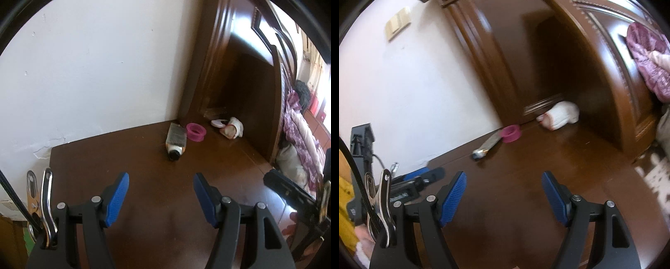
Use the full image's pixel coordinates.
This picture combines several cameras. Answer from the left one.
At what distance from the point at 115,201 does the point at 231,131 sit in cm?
28.6

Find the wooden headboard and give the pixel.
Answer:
(254, 86)

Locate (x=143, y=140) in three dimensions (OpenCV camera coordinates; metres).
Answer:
(-0.033, -0.001, 0.241)

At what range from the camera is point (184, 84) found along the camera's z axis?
0.25 meters

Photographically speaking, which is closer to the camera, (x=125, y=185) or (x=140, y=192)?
(x=125, y=185)

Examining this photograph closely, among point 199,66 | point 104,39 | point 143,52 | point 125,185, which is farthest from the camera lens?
point 199,66

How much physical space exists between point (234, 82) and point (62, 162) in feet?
1.44

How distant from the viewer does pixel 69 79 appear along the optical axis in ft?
0.45

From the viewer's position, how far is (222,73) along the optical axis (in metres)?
0.23

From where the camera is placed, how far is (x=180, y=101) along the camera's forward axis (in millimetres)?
275

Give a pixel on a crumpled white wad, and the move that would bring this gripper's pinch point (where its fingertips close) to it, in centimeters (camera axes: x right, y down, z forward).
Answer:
(234, 128), offset (17.4, -6.3, 13.3)

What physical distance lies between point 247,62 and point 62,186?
0.48 m

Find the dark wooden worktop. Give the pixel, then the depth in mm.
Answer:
(128, 157), 208 mm

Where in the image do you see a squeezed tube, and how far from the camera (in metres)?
(175, 140), 0.234 metres

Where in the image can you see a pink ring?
[196, 131]

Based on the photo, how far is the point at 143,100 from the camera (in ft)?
0.77

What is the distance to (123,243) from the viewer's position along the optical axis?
4.25 inches

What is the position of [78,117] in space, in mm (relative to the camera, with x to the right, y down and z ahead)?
(-146, -41, 187)

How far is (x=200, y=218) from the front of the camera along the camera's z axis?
0.469ft

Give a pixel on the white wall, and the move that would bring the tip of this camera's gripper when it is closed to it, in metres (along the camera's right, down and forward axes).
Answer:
(93, 72), offset (-0.102, -0.138, 0.022)

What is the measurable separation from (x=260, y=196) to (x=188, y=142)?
18.9 centimetres

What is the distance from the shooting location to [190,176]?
194 millimetres

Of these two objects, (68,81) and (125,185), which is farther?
(68,81)
